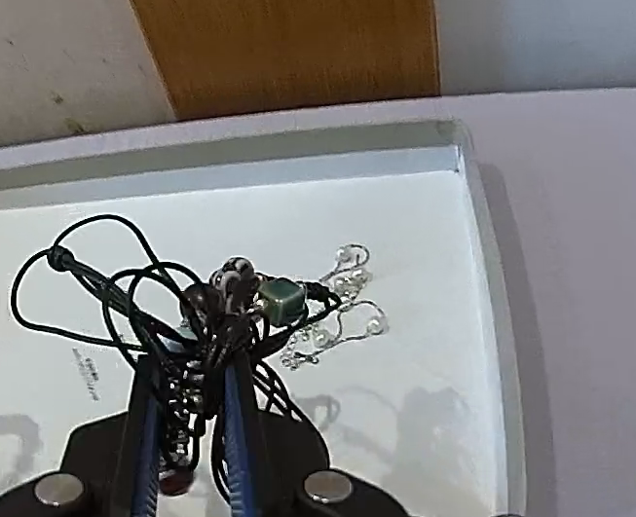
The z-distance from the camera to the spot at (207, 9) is 30.3 cm.
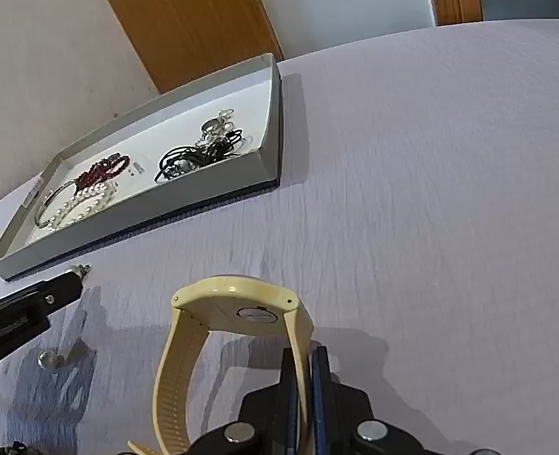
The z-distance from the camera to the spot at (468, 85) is 24.2 cm.
